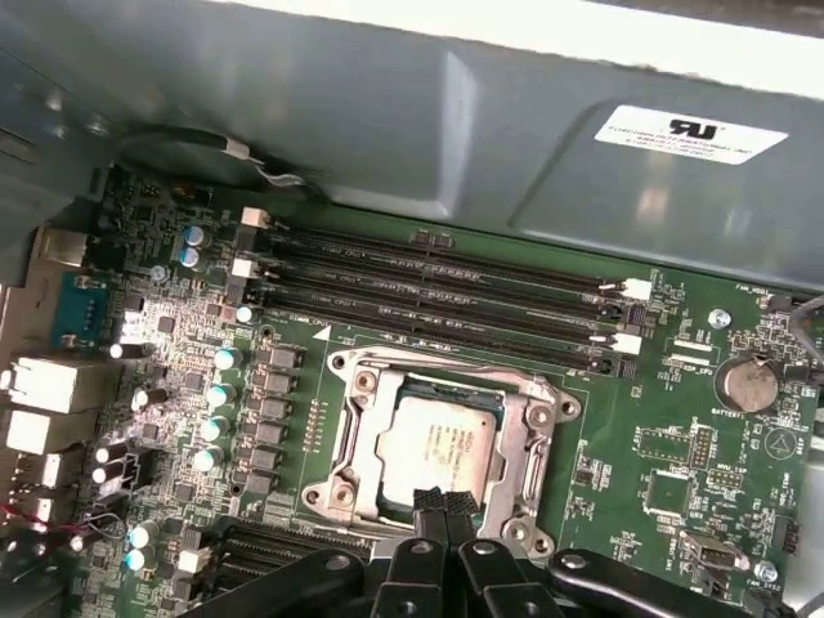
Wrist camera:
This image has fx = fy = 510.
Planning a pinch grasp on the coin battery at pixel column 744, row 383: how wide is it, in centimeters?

About 2.3 cm, judging by the image.

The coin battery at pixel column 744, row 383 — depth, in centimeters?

Close to 19.5 cm.

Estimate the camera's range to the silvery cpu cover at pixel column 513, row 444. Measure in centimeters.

Close to 19.8 cm.

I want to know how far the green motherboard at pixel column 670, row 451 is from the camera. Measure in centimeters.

It's 20.2 cm away.

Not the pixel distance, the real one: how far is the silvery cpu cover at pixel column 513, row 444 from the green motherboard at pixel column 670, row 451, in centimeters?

Somewhere around 6.4 cm.

